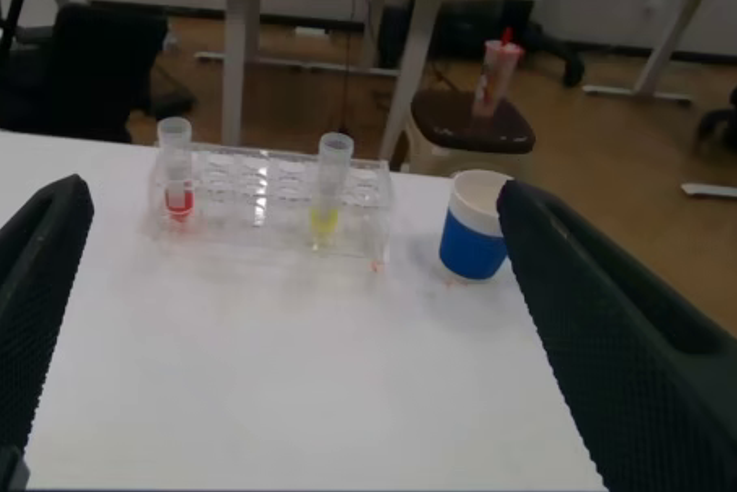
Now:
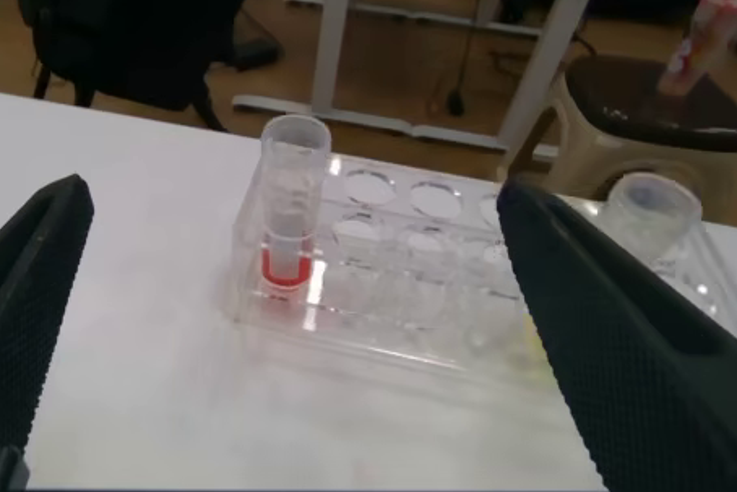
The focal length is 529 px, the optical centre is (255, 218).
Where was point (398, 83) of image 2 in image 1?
[296, 122]
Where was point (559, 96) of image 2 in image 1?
[407, 122]
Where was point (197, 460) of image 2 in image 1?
[137, 297]
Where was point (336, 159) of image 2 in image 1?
[205, 146]
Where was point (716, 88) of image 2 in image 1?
[513, 109]
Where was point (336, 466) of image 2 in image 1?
[210, 293]
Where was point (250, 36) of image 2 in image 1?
[167, 89]
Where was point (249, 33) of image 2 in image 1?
[166, 86]
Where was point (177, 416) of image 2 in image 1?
[125, 281]
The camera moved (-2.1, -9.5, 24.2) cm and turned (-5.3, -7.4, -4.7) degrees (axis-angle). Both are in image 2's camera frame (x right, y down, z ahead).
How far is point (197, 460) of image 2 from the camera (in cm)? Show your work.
Match in image 1: (137, 297)
Lens distortion: small
With the camera's turn undone = (137, 297) rotated by (5.3, 7.4, 4.7) degrees = (204, 240)
Shift in y = 240 − 460 = -220 px
Pixels from centre = 240 − 218 = 22 px
Depth = (focal length × move down − pixels from centre × move ahead) ÷ shift = (529 × (-9.5) − 22 × 24.2) ÷ (-220) = (-5025.5 − 532.4) ÷ (-220) = -5557.9 ÷ (-220) = 25.3 cm
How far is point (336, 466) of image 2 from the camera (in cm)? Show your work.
Match in image 1: (210, 293)
Lens distortion: small
With the camera's turn undone = (210, 293) rotated by (5.3, 7.4, 4.7) degrees = (275, 242)
Shift in y = 242 − 466 = -224 px
Pixels from centre = 242 − 218 = 24 px
Depth = (focal length × move down − pixels from centre × move ahead) ÷ shift = (529 × (-9.5) − 24 × 24.2) ÷ (-224) = (-5025.5 − 580.8) ÷ (-224) = -5606.3 ÷ (-224) = 25.0 cm
